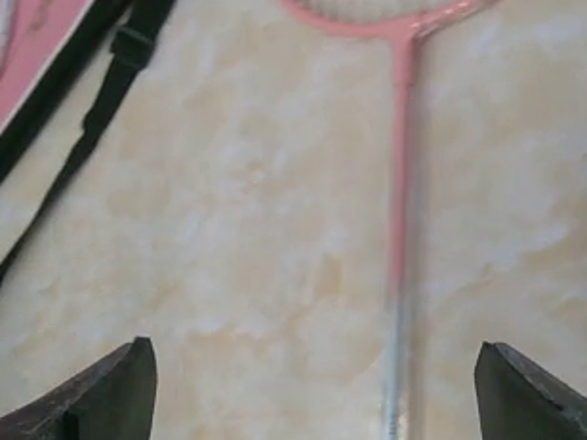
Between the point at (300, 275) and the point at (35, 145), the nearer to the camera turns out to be the point at (300, 275).
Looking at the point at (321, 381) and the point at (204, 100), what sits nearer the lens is the point at (321, 381).
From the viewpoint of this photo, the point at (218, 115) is 40.2cm away.
